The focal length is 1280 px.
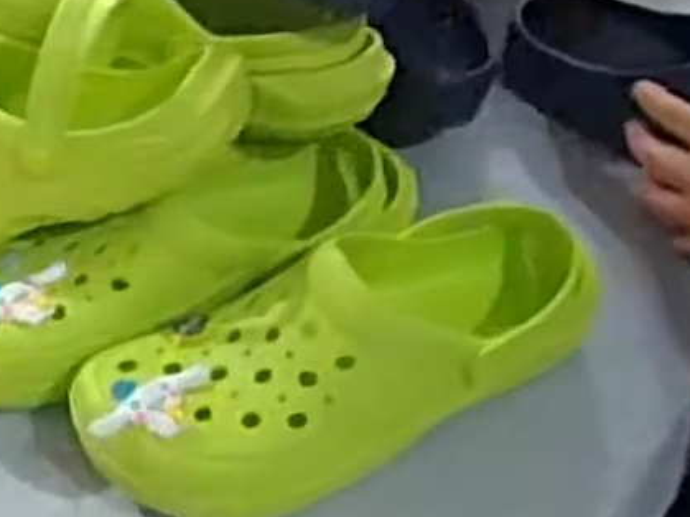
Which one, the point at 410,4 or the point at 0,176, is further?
the point at 410,4

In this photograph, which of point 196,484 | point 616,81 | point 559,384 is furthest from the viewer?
point 616,81

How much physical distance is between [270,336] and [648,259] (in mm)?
229

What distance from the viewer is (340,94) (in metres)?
0.692

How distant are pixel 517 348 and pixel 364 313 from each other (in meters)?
0.084

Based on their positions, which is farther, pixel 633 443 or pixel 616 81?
pixel 616 81

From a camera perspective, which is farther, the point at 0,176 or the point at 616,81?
the point at 616,81

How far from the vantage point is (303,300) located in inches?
24.91

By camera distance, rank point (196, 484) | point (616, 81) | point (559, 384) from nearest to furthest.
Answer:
1. point (196, 484)
2. point (559, 384)
3. point (616, 81)

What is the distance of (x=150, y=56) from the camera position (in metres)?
0.695

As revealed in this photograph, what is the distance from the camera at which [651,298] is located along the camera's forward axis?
70.9cm

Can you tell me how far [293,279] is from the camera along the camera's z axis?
0.647 metres

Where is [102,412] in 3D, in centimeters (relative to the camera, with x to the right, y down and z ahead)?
(-11.5, 7.3, 61.0)

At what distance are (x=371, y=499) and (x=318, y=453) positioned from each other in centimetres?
3.5

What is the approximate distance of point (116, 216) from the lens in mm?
655

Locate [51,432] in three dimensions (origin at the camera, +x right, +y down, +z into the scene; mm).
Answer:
(-152, 90, 665)

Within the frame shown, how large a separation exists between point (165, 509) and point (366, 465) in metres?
0.097

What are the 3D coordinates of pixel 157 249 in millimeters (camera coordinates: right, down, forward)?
(-96, -5, 654)

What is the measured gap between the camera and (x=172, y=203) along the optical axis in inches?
25.56

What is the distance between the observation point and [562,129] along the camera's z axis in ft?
2.610

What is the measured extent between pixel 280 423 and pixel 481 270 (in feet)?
0.564

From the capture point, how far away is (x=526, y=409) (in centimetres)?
65.2

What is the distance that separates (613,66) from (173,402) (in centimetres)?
34.1
